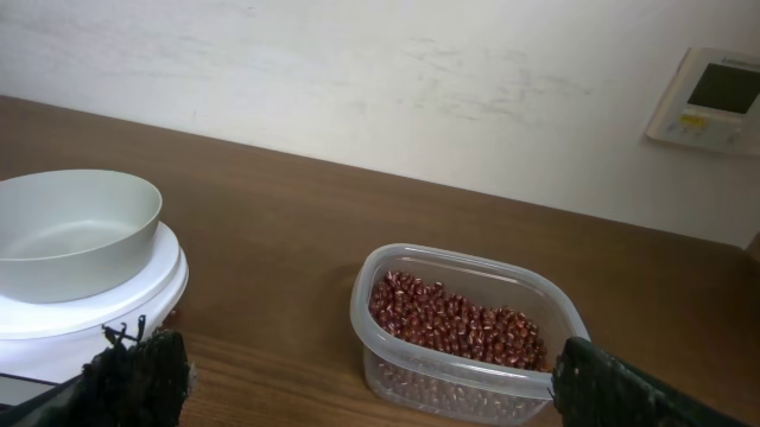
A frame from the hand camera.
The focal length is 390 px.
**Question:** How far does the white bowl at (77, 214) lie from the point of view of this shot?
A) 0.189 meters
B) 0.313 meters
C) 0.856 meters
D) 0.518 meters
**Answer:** B) 0.313 meters

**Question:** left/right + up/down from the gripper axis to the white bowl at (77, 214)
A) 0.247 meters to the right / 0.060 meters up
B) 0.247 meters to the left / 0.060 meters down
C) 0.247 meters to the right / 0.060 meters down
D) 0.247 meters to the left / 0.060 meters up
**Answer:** B) 0.247 meters to the left / 0.060 meters down

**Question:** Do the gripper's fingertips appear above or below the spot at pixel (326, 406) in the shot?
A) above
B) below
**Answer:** A) above

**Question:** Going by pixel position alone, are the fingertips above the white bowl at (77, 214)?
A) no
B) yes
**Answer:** A) no

